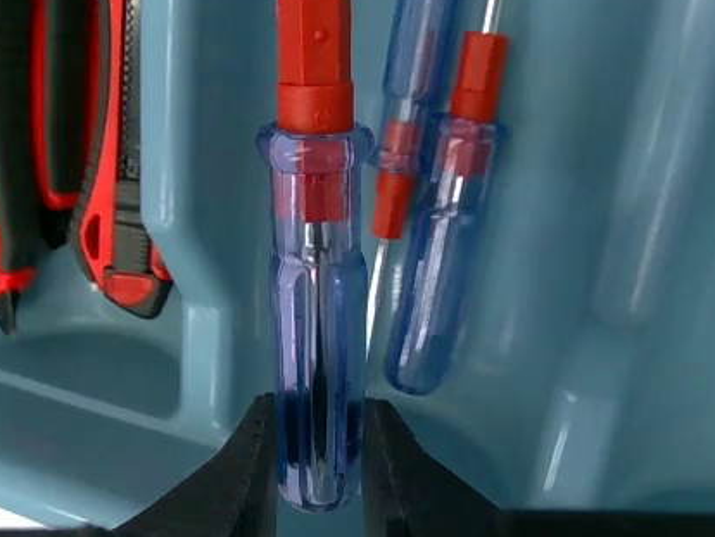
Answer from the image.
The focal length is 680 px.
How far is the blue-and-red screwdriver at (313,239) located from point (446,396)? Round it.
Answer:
14 centimeters.
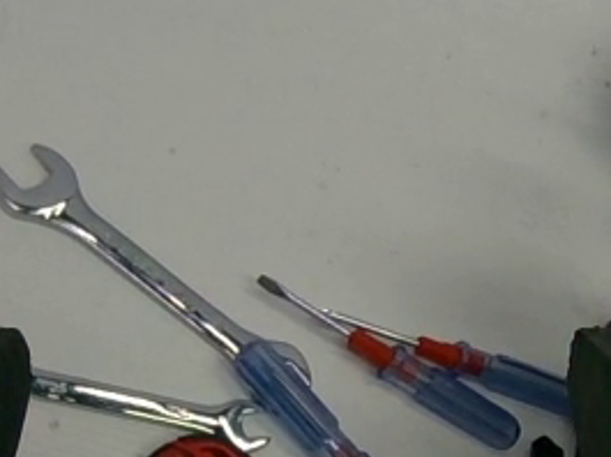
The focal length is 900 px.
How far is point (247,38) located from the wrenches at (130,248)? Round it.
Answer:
15 centimeters.
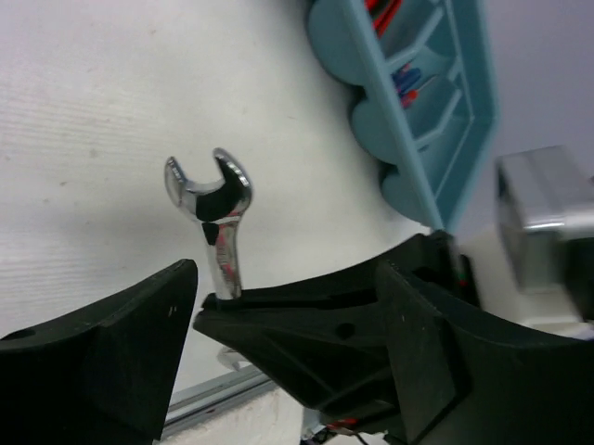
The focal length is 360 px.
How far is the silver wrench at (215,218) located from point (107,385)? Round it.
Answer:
8 centimeters.
